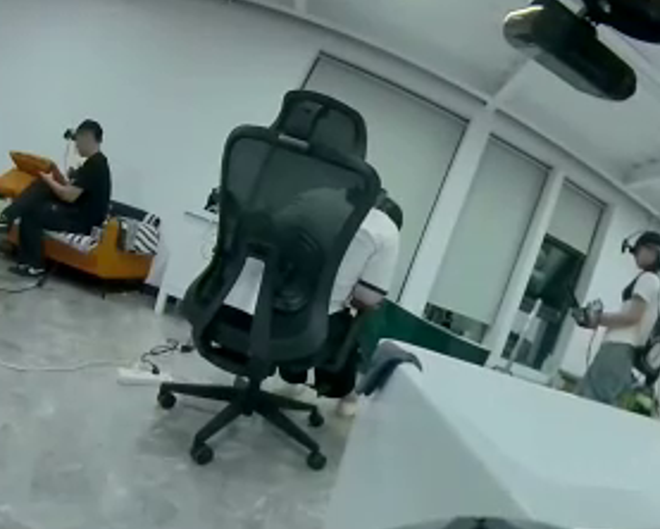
Input: distance from camera to the surface at column 165, row 108?
Output: Maybe 3.14m.
Input: What's the range from the camera to the surface at column 375, row 244?
Output: It's 1.17m away.
Input: Let me know the depth of the surface at column 515, row 241.
Output: Roughly 3.15m from the viewpoint.
Input: At what distance from the camera does the surface at column 623, row 234 appear?
Output: About 3.02m.
Input: Judging from the image, how far is the surface at column 515, row 241 from the surface at column 623, row 234?
Output: The distance is about 1.32m.
Input: Is the surface at column 146, row 315 or is the surface at column 482, row 270 the farther one from the camera?
Output: That would be the surface at column 482, row 270.
